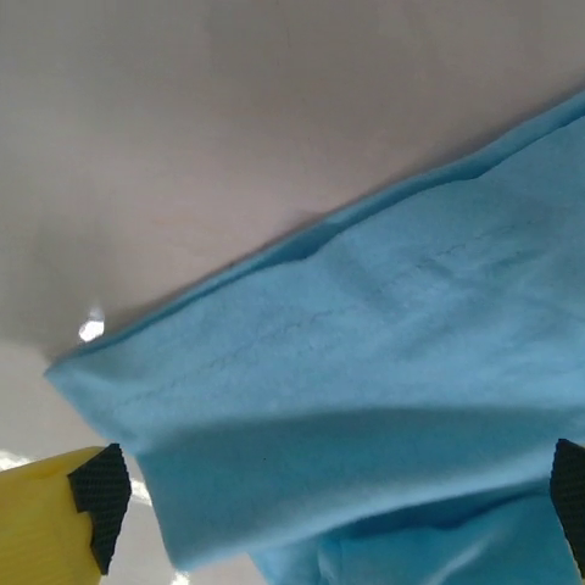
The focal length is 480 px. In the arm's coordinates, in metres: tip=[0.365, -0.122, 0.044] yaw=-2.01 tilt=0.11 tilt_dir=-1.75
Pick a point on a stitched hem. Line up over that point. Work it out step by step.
Stitched hem: at (341, 311)
Going straight down, the gripper lands at: (325, 392)
Gap right in the image ≈ 0.004 m
Gap up in the image ≈ 0.023 m
Image right, in the arm's axes = (cos(yaw), sin(yaw)) = (cos(-2.01), sin(-2.01)) = (-0.425, -0.905)
Image up, in the arm's axes = (-sin(yaw), cos(yaw)) = (0.905, -0.425)
Move = gap right · image right + gap up · image up = 0.004 · (-0.425, -0.905) + 0.023 · (0.905, -0.425) = (0.019, -0.013) m
New position = tip + move = (0.365, -0.122) + (0.019, -0.013) = (0.384, -0.135) m
Distance to move = √(0.019² + (-0.013)²) = 0.023 m
Lined up already (within 0.02 m)? 0.023 ≥ 0.02, so no
